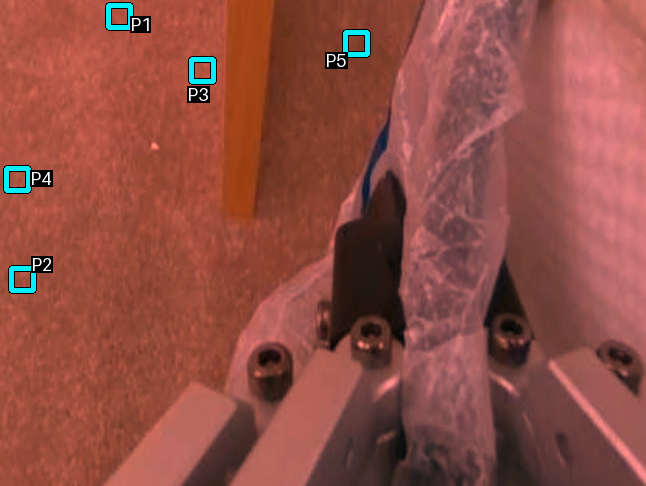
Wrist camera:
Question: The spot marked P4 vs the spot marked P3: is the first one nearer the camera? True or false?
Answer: True

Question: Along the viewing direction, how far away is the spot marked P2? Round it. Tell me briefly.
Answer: It's 36 centimetres away.

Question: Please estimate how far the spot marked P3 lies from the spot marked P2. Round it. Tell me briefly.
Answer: Around 19 centimetres.

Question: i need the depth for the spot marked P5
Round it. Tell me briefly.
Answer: 49 centimetres or so.

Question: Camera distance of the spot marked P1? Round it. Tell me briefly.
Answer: About 45 centimetres.

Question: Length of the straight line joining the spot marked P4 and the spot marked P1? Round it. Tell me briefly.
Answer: About 14 centimetres.

